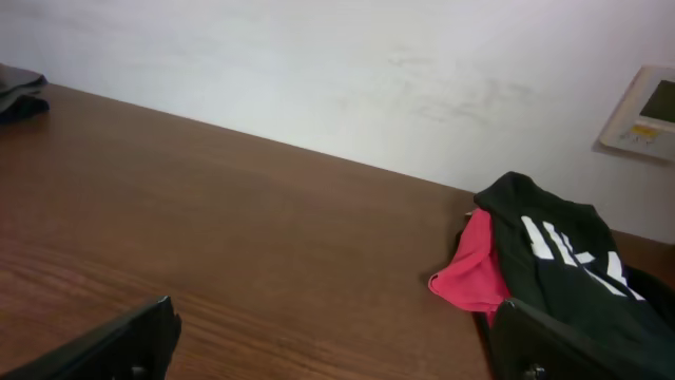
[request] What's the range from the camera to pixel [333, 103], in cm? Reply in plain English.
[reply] The estimated depth of pixel [333, 103] from the camera is 59.3cm.
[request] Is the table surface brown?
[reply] Yes, it's brown.
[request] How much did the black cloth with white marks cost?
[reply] Can't tell from the photo.
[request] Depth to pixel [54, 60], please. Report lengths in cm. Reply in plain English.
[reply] Seen from the camera, pixel [54, 60] lies at a depth of 64.3cm.
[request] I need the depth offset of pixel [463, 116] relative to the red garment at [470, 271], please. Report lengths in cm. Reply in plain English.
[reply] Pixel [463, 116] is farther from the camera than the red garment at [470, 271] by 18.2cm.
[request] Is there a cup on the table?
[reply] No, there is no cup on the table.
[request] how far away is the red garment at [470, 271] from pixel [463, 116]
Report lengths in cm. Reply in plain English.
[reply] The red garment at [470, 271] lies at a distance from pixel [463, 116] of about 28.6cm.
